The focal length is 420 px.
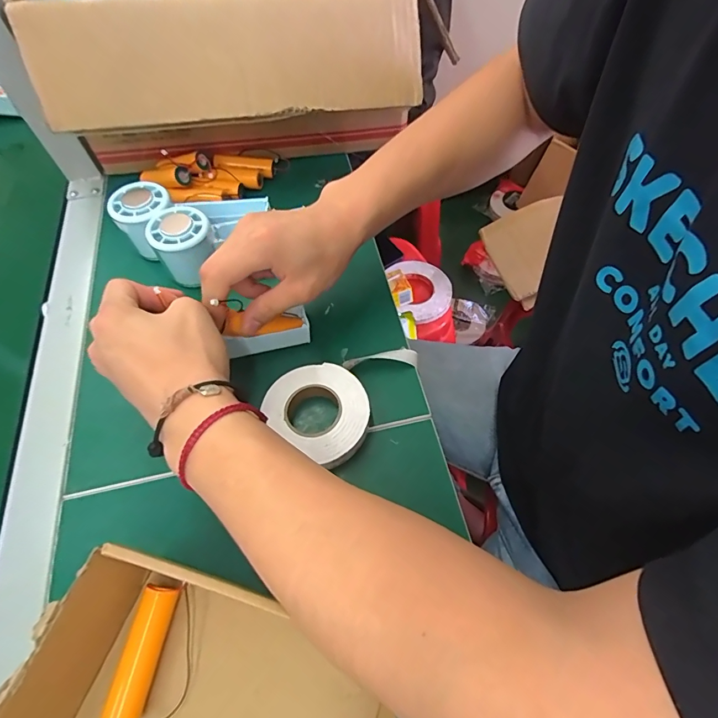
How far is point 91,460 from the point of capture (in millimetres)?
356

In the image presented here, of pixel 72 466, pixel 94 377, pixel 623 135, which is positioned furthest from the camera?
pixel 94 377

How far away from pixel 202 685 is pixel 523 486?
328 millimetres

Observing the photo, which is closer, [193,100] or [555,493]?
[555,493]

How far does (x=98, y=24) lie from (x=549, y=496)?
23.84 inches

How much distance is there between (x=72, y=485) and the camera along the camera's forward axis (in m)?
0.344

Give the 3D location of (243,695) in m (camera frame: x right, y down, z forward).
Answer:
(-0.072, 0.213, 0.269)

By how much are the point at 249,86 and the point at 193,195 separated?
0.435 ft

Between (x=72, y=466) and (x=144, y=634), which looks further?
(x=72, y=466)

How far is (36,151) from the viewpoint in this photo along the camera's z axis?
0.683 meters

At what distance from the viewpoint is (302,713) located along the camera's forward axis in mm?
263

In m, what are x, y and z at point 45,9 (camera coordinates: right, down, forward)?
(-0.277, -0.311, 0.397)

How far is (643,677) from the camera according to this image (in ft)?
0.386

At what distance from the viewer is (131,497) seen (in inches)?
13.29

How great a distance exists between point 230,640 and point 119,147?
53.1 cm

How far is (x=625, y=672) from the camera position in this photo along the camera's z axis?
12.0 cm

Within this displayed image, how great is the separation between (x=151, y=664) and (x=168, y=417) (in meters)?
0.158

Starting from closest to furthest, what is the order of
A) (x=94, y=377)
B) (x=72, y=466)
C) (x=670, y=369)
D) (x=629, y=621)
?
1. (x=629, y=621)
2. (x=670, y=369)
3. (x=72, y=466)
4. (x=94, y=377)

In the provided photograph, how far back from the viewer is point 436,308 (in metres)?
0.787

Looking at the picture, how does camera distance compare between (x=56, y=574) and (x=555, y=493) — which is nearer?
(x=56, y=574)

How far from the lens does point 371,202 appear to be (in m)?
0.359

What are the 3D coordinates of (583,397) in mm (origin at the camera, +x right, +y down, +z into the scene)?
(172, 29, 310)

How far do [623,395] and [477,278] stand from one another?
119.2 centimetres
